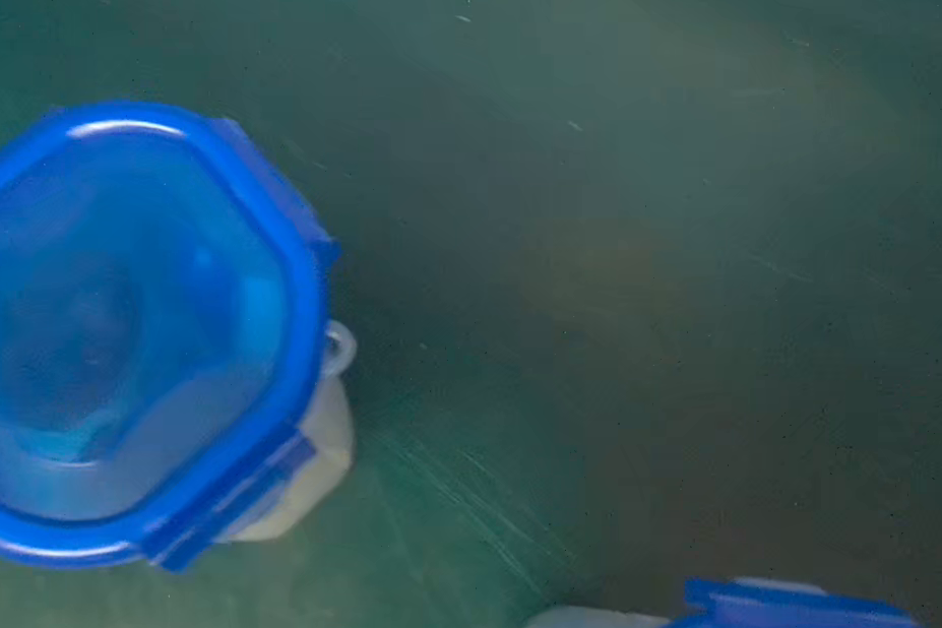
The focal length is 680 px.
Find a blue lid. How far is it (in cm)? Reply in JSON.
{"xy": [102, 305], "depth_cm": 13.9}
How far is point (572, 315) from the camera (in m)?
0.280
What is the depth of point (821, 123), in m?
0.298
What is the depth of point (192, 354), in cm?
13.3
